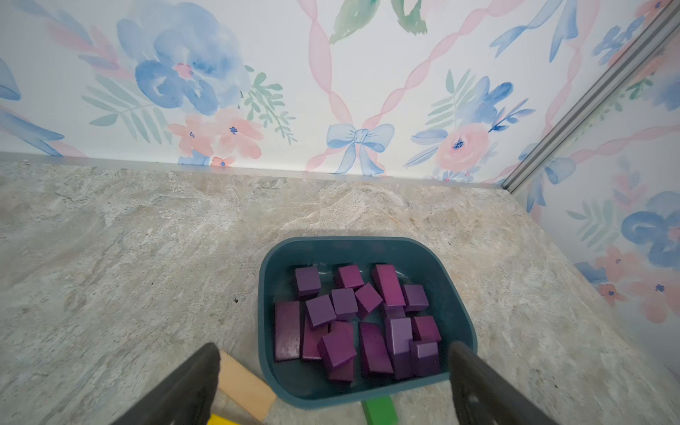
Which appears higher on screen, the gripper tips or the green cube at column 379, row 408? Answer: The gripper tips.
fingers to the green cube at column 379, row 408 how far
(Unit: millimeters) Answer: 210 millimeters.
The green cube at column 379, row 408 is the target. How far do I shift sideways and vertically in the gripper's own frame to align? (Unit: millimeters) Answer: 46 millimeters to the right; 191 millimeters down.
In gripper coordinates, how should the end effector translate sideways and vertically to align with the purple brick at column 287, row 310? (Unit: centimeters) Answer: 5.6 centimeters to the left; 12.9 centimeters down.
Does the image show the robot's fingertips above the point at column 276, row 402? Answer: Yes.
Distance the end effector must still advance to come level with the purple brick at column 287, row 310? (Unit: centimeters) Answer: 13.8 centimeters.
